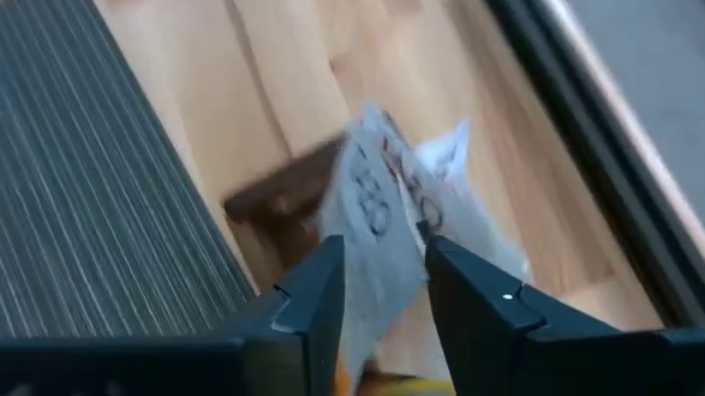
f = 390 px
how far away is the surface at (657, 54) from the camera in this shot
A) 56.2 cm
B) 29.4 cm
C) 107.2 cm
C
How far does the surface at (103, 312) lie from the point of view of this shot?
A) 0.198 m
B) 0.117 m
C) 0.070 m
A
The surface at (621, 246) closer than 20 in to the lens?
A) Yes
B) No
A
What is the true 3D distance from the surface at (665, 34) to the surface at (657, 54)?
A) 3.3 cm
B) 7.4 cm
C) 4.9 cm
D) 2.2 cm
B
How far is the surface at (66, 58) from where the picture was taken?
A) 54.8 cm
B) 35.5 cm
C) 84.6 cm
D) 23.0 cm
D
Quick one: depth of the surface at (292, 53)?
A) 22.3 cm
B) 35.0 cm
A
